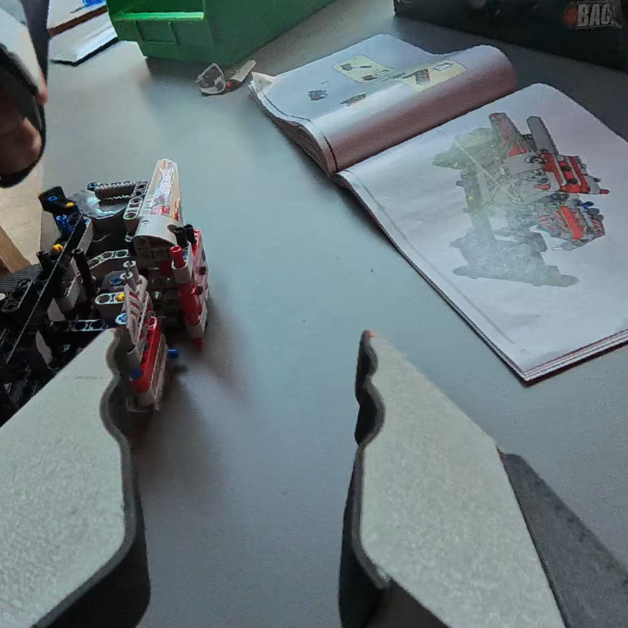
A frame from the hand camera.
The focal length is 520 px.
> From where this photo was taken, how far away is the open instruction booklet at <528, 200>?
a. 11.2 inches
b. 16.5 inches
a
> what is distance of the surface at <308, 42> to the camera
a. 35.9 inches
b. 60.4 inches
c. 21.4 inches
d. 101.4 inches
c
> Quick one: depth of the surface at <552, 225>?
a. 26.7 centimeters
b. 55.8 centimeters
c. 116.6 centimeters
a
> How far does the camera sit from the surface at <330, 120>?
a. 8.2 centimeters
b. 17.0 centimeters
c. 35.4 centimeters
c
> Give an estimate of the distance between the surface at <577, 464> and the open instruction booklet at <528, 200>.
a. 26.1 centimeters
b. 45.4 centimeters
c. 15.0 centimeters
c
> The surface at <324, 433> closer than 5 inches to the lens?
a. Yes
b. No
b
